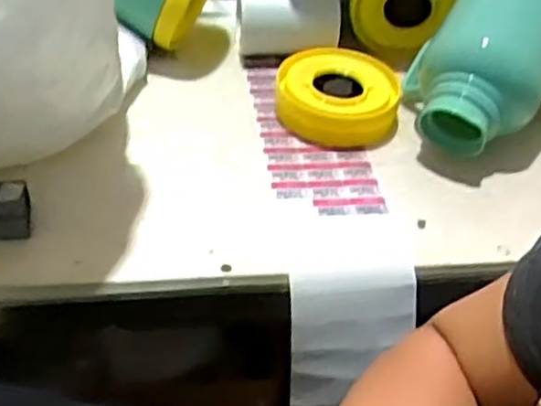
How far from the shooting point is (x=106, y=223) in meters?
0.644

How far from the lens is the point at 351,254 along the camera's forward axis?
2.082 ft

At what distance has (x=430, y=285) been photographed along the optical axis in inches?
25.60

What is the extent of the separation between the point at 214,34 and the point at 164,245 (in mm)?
409

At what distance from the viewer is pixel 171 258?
613 mm

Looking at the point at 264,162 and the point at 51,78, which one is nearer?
the point at 51,78

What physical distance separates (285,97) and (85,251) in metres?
0.284

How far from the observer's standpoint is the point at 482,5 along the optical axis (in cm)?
74.4

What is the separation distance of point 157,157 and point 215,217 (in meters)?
0.102

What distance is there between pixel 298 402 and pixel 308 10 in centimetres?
46.8

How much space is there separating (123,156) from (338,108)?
224 millimetres

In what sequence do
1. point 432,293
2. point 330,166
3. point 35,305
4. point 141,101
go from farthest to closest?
point 141,101 > point 330,166 > point 432,293 > point 35,305

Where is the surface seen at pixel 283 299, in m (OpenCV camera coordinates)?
(0.012, 0.085, 0.644)

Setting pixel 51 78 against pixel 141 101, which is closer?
pixel 51 78

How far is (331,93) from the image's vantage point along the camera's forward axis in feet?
2.518

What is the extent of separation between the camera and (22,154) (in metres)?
0.665

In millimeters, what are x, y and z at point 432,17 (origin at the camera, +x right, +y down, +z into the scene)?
(196, -224, 879)

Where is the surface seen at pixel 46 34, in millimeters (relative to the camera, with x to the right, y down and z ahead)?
(-174, -131, 572)

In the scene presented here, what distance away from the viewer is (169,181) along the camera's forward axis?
0.694 meters

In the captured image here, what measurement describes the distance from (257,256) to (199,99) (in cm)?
25.9

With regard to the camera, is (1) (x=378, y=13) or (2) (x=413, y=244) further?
(1) (x=378, y=13)

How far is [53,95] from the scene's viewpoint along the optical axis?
0.635 metres

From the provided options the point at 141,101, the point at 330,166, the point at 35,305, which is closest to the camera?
the point at 35,305
